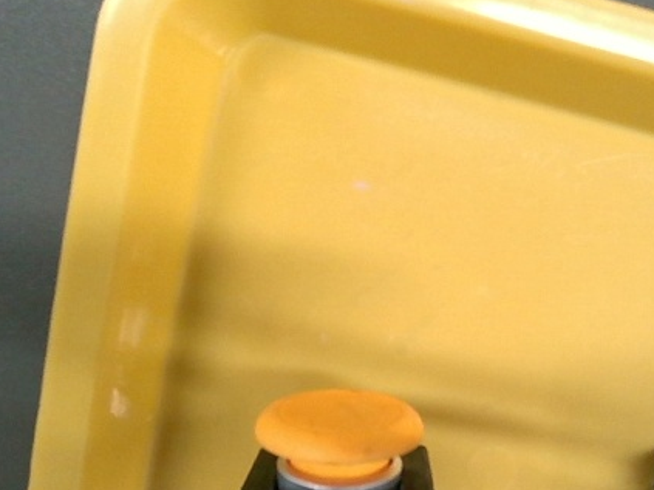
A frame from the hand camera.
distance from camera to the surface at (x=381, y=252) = 18.1 centimetres
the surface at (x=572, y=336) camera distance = 18.0 centimetres
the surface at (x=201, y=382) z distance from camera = 19.0 centimetres
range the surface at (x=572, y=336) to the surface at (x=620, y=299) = 1.9 centimetres
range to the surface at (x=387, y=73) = 17.5 centimetres
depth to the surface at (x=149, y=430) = 18.7 centimetres
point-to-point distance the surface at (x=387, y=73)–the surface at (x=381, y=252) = 5.2 centimetres
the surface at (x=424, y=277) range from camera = 18.1 centimetres
